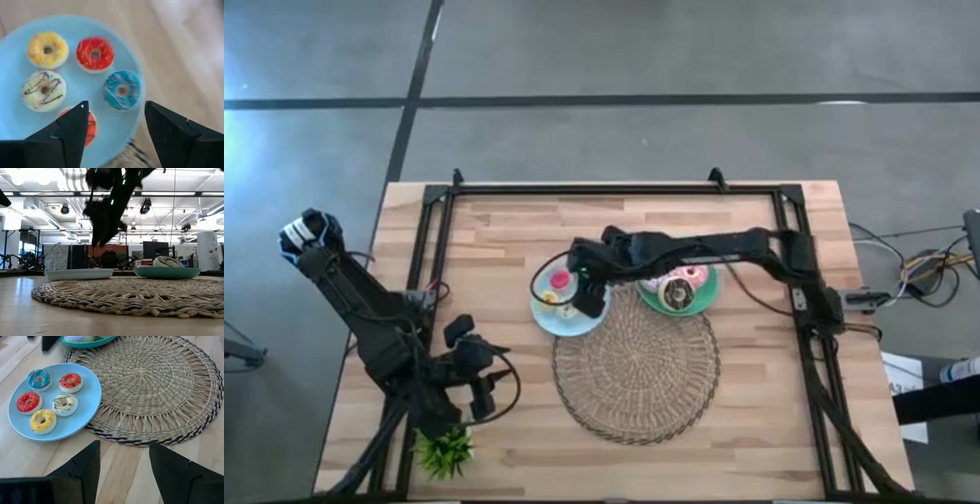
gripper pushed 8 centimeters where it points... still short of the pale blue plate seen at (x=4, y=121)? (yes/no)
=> No
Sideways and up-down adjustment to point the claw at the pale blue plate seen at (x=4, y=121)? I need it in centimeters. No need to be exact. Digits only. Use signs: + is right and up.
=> -12, -4
